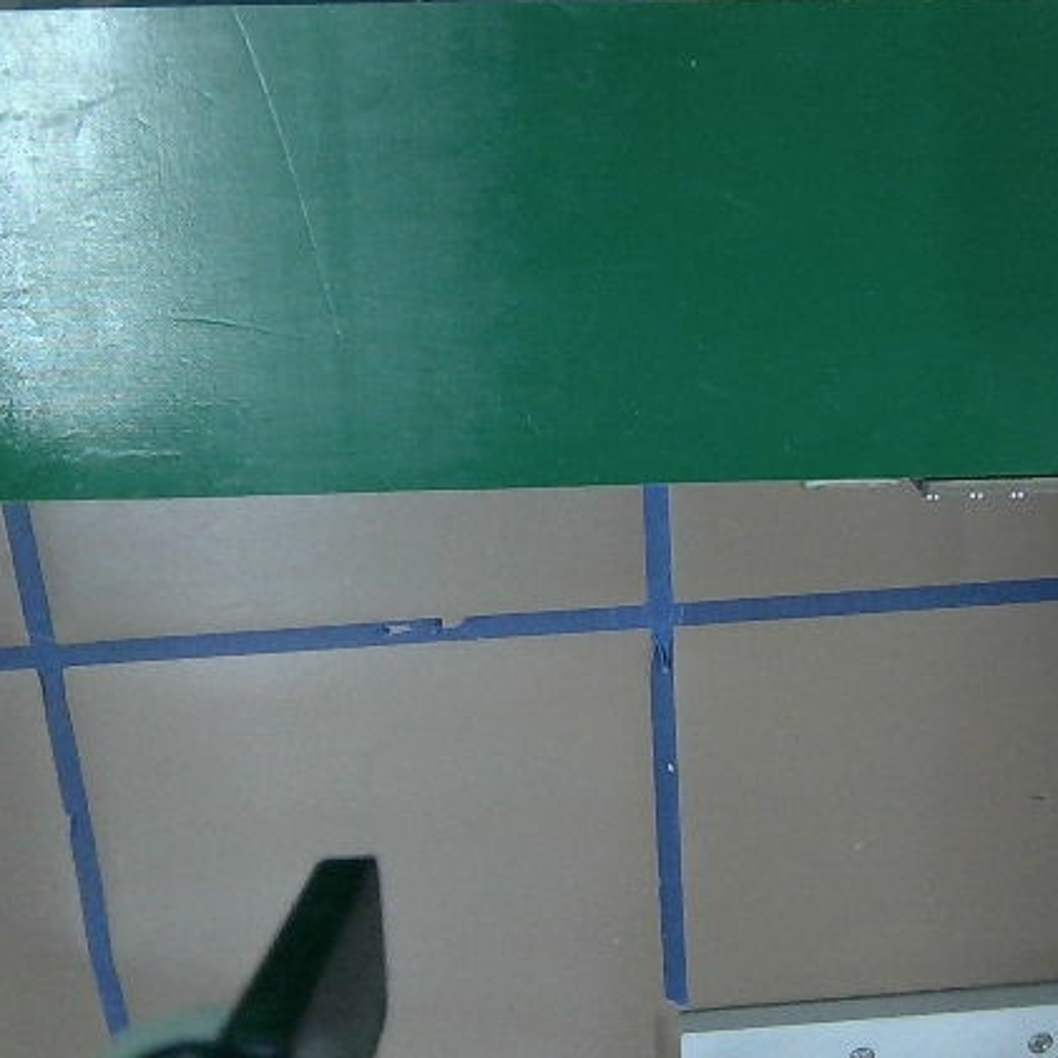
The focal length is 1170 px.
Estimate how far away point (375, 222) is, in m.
0.359
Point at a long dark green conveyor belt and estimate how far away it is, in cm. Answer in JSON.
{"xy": [177, 252], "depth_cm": 36.0}
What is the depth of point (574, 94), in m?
0.351
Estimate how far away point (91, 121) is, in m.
0.349
